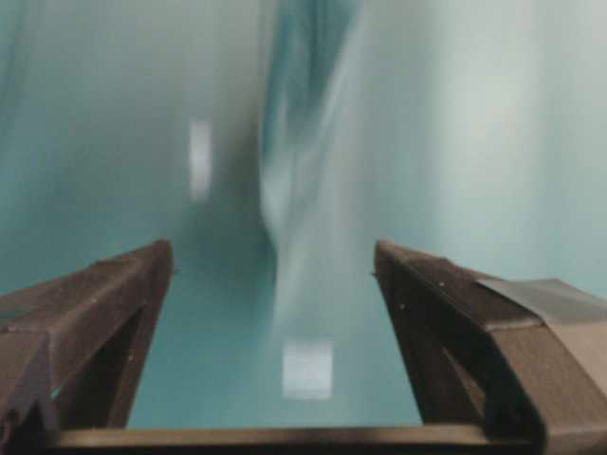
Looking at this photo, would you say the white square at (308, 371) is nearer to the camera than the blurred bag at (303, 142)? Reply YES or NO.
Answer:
YES
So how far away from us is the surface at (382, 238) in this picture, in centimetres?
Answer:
It's about 24.4 centimetres away.
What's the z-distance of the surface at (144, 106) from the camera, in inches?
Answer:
10.6 inches from the camera.
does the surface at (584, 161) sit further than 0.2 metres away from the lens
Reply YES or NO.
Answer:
YES
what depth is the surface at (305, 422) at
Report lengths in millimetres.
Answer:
About 215 millimetres from the camera.
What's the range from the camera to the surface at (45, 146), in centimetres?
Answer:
Approximately 26.2 centimetres.
